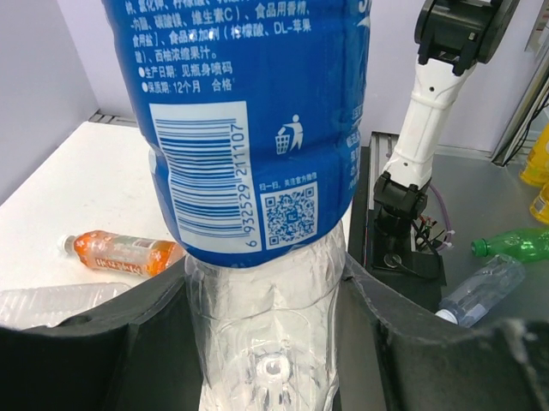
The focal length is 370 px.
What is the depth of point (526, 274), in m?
0.643
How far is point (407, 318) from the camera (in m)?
0.077
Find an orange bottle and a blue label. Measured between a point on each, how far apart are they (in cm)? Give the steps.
Orange bottle: pixel (137, 256), depth ≈ 59.7 cm
Blue label: pixel (244, 68), depth ≈ 6.7 cm
Difference across the image ≈ 25.3 cm
Depth difference = 59.7 − 6.7 = 53.0 cm
Total distance = √(difference across the image² + depth difference²) = √(25.3² + 53.0²) = 58.7 cm
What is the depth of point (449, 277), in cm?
64.0
